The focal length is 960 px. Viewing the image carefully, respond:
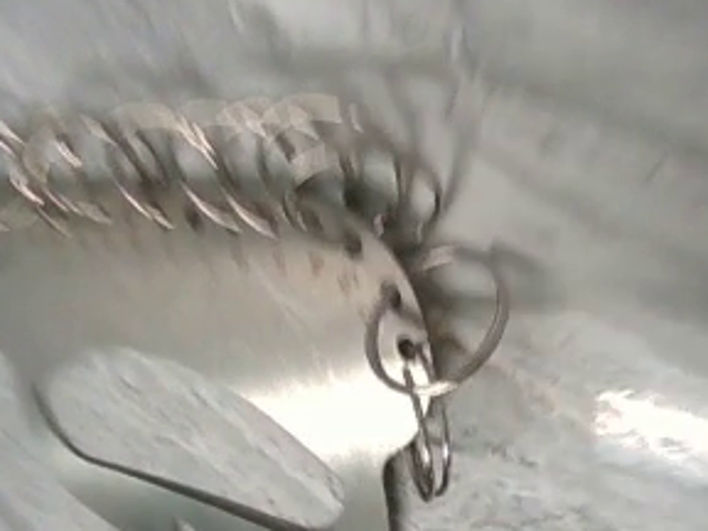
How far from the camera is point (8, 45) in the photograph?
20.7 cm

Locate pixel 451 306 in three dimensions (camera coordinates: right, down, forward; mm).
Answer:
(14, 6, 141)

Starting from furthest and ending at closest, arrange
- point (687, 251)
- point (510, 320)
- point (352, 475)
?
1. point (352, 475)
2. point (510, 320)
3. point (687, 251)

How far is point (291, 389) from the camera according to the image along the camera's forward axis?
16.8cm

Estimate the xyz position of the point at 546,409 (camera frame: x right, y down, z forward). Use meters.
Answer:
(0.027, 0.020, 0.133)

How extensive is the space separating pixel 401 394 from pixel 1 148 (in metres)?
0.12

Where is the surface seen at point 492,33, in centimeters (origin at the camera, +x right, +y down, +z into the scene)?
(1.8, -3.0, 12.5)

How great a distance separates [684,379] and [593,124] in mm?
34

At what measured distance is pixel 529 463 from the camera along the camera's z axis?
13.7 cm

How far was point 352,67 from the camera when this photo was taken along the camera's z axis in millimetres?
143

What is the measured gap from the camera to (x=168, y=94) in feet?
0.57

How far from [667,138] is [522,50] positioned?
0.02m

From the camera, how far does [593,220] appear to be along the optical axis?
121mm

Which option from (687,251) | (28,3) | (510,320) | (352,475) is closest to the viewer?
(687,251)

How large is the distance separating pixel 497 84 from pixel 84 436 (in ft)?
0.48

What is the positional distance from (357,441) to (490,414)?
2.8 cm

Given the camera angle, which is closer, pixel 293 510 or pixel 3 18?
pixel 293 510

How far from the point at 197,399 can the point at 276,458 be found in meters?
0.02

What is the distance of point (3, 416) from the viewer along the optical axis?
0.832ft

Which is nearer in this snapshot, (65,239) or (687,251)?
(687,251)

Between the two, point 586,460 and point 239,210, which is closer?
point 586,460

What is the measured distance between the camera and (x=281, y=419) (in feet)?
0.57

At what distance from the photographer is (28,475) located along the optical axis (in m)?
0.25
